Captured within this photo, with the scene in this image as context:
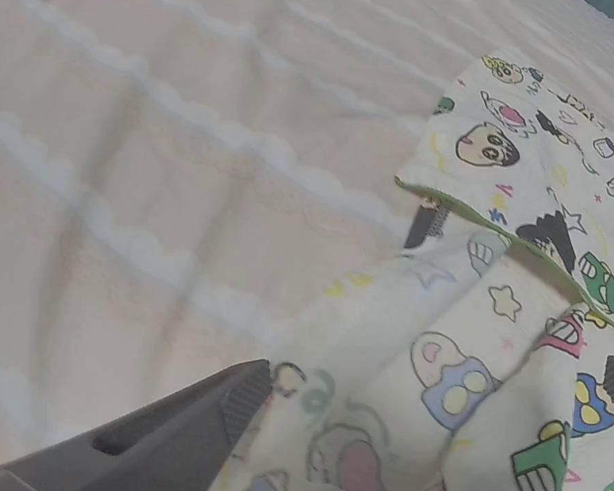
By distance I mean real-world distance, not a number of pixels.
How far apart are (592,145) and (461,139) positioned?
0.595 feet

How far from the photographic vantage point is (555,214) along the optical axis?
179 millimetres

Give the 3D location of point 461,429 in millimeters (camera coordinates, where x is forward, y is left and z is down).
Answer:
(135, -59, 80)

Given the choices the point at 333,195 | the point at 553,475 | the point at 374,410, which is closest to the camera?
the point at 553,475

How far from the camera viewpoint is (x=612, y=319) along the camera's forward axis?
0.166 meters

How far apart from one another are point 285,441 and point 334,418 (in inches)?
0.80

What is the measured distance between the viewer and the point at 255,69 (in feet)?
0.723

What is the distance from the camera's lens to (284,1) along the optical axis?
0.268 metres

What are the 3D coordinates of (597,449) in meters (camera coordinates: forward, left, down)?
(0.130, -0.135, 0.113)

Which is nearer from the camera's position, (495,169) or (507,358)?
(507,358)

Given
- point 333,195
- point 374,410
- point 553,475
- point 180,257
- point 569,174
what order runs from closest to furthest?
point 553,475, point 374,410, point 180,257, point 333,195, point 569,174

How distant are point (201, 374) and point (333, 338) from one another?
0.053 m

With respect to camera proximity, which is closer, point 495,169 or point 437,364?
point 437,364

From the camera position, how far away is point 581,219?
0.666 feet

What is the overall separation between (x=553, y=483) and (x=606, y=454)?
0.244ft

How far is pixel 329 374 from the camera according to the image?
143 mm

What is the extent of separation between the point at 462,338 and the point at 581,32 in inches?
28.10

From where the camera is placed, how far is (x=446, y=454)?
0.130m

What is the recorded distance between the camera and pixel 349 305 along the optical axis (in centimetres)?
15.7

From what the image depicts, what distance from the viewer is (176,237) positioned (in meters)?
0.162

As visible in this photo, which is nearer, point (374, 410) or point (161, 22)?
point (374, 410)

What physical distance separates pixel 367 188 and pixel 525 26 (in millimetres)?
430

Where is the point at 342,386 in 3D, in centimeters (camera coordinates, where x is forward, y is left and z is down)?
(14.1, -1.2, 5.6)
